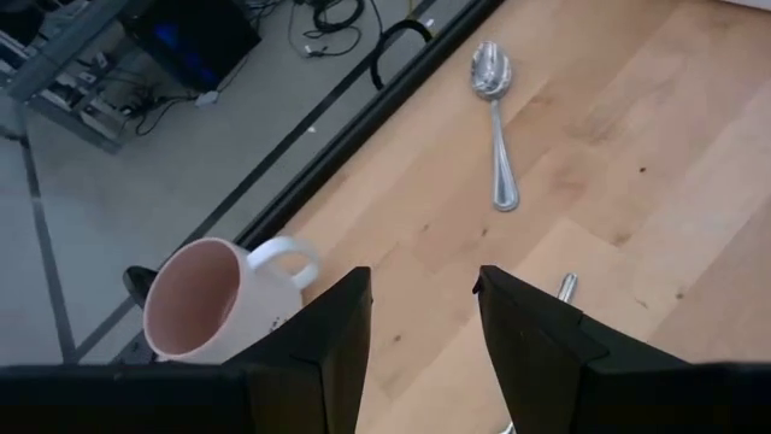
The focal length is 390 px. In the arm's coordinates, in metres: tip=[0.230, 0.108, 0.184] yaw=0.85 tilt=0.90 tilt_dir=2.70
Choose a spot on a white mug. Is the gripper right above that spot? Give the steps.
White mug: at (205, 301)
Going straight down, the gripper lands at: (496, 376)
Gap right in the picture ≈ -0.232 m
Gap up in the picture ≈ 0.065 m
Picture right, in the arm's axes = (cos(yaw), sin(yaw)) = (cos(0.85), sin(0.85)) = (0.660, 0.751)
Picture up, in the arm's axes = (-sin(yaw), cos(yaw)) = (-0.751, 0.660)
Move = gap right × picture right + gap up × picture up = -0.232 × (0.660, 0.751) + 0.065 × (-0.751, 0.660) = (-0.202, -0.131) m
Goal = tip + move = (0.230, 0.108) + (-0.202, -0.131) = (0.028, -0.023) m
Distance to move = √((-0.202)² + (-0.131)²) = 0.241 m
Lined up (within 0.02 m)? 0.241 ≥ 0.02, so no
